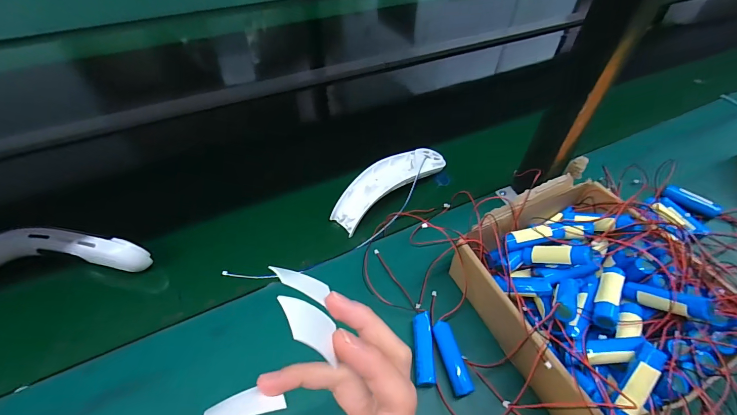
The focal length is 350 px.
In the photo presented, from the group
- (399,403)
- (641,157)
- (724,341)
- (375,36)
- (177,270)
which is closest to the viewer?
(399,403)

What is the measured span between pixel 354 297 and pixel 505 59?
2.127 meters

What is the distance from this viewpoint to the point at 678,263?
1.073 feet

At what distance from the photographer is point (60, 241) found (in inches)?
15.90

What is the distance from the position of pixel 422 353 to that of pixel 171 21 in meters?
1.410

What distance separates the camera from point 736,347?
29.2 centimetres

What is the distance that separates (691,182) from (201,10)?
1.367 meters

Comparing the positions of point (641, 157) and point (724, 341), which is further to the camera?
point (641, 157)

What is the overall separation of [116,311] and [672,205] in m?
0.721

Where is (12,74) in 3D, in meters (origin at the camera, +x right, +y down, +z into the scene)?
(-1.286, -0.479, 1.312)

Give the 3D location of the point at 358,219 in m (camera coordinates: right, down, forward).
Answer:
(-0.013, 0.016, 0.455)

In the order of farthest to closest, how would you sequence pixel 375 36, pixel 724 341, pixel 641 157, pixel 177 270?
pixel 375 36 → pixel 641 157 → pixel 177 270 → pixel 724 341

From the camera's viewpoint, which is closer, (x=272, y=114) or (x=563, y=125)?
(x=563, y=125)

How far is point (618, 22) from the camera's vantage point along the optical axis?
316mm

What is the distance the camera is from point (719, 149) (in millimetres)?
585

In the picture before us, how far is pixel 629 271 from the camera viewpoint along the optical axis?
355 mm

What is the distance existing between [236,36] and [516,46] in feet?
5.036

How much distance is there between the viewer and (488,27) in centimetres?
192.0

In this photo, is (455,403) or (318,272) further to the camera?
(318,272)

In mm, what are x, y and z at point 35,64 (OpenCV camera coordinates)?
(-1250, -538, 1361)

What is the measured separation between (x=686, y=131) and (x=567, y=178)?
41.4 cm

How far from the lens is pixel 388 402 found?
15.1 centimetres

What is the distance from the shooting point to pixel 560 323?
0.299m
